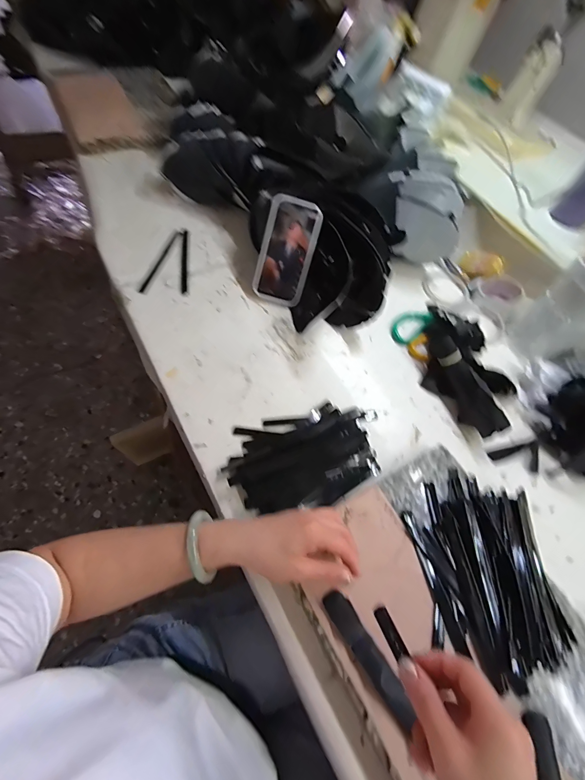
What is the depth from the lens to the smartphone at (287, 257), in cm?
61.5
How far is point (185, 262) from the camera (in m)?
0.654
